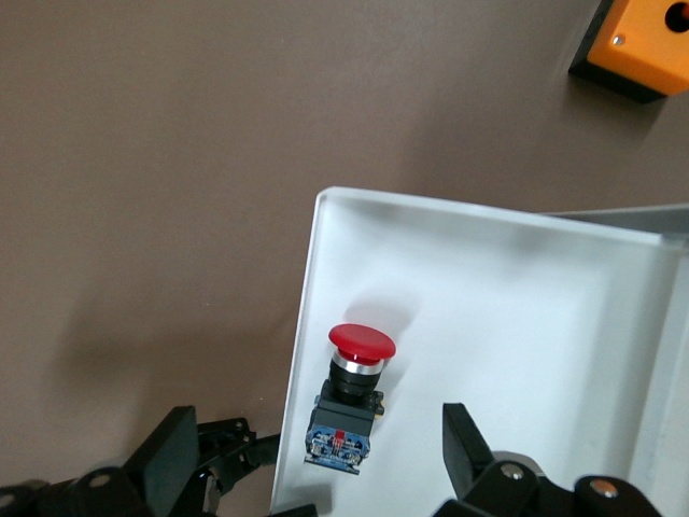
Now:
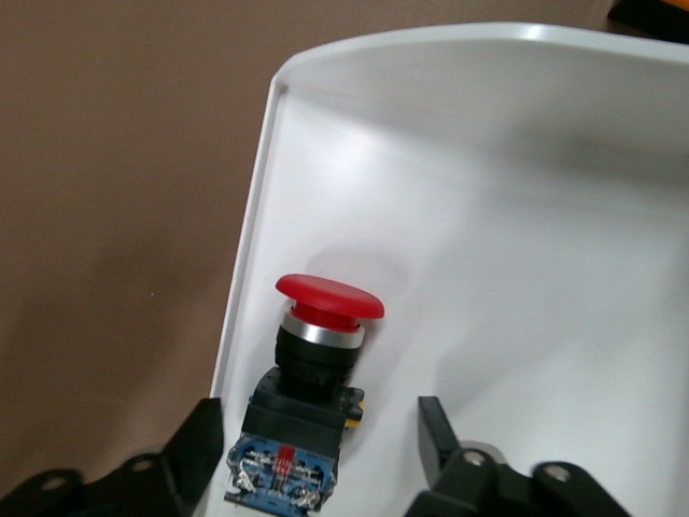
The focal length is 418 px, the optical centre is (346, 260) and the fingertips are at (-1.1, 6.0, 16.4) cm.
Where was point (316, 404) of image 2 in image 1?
[356, 406]
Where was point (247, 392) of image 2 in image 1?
[313, 393]
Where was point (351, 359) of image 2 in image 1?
[376, 379]
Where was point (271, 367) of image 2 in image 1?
[325, 379]
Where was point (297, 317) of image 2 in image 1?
[342, 356]
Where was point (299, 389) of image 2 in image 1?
[345, 397]
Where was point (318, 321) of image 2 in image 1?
[355, 360]
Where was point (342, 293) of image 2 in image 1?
[371, 343]
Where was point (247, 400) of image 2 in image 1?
[314, 398]
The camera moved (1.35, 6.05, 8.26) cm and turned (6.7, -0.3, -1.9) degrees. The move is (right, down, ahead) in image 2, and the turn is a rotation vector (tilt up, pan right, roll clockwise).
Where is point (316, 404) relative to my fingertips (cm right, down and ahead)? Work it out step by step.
Match in image 1: (356, 406)
Lens distortion: small
With the camera's turn undone = (356, 406) rotated by (-6.7, 0.3, 1.9) degrees = (353, 464)
Shift in y = 464 - 404 = 60 px
Pixels from centre = 464 - 260 = 204 px
Depth = (focal length * move down - pixels from centre * move ahead) / shift = (418 * 6.05 - 204 * 8.26) / 60 = (2528.9 - 1685.04) / 60 = 843.86 / 60 = 14.1 cm
Right of the camera = (x - centre x) * depth / focal length = (316 - 346) * 14.1 / 418 = -1.0 cm
Down from the camera = (y - centre y) * depth / focal length = (404 - 260) * 14.1 / 418 = 4.9 cm
Offset = (right, down, depth) - fingertips = (-1.0, 4.9, 14.1) - (-1.1, 6.0, 16.4) = (0.1, -1.1, -2.3) cm
Between the fingers? maybe
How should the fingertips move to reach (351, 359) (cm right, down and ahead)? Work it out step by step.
Match in image 1: (376, 379)
Lens distortion: small
With the camera's turn undone = (376, 379) rotated by (-6.7, 0.3, 1.9) degrees = (375, 435)
Shift in y = 435 - 359 = 76 px
Pixels from centre = 435 - 260 = 175 px
Depth = (focal length * move down - pixels from centre * move ahead) / shift = (418 * 6.05 - 175 * 8.26) / 76 = (2528.9 - 1445.5) / 76 = 1083.4 / 76 = 14.3 cm
Right of the camera = (x - centre x) * depth / focal length = (351 - 346) * 14.3 / 418 = 0.2 cm
Down from the camera = (y - centre y) * depth / focal length = (359 - 260) * 14.3 / 418 = 3.4 cm
Offset = (right, down, depth) - fingertips = (0.2, 3.4, 14.3) - (-1.1, 6.0, 16.4) = (1.3, -2.6, -2.1) cm
Between the fingers? no
